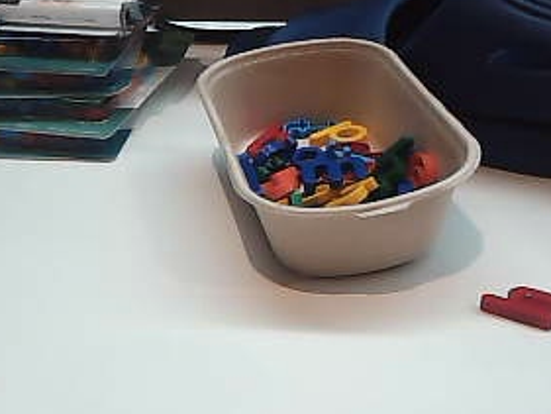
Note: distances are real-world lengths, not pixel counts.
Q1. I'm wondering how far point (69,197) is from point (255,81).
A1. I'd say 13.0 centimeters.

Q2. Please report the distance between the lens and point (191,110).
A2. It's 61.2 centimeters away.

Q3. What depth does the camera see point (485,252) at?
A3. It's about 44.2 centimeters away.

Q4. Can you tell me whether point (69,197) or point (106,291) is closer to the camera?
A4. That would be point (106,291).

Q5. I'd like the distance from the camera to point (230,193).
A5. Looks like 50.2 centimeters.

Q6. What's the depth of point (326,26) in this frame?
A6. I'd estimate 57.6 centimeters.

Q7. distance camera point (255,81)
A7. 53.5 centimeters.

